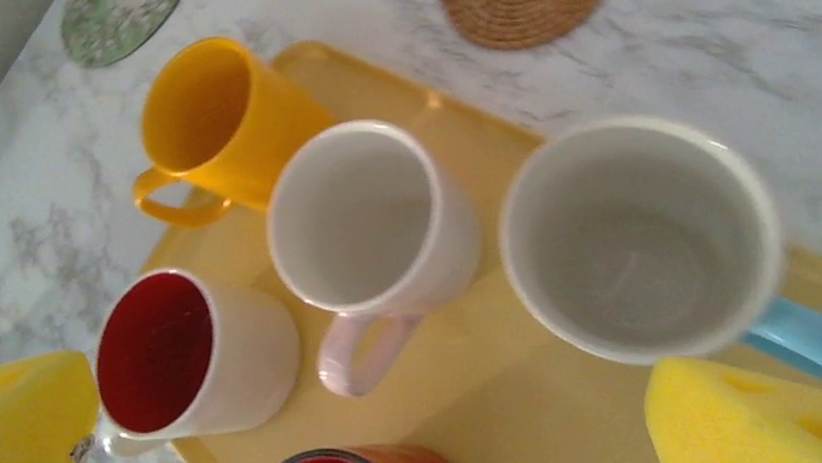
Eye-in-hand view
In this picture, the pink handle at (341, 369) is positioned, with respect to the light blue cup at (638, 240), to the left.
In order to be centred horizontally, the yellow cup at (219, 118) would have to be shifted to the right.
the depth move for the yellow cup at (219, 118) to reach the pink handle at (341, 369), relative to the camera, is closer
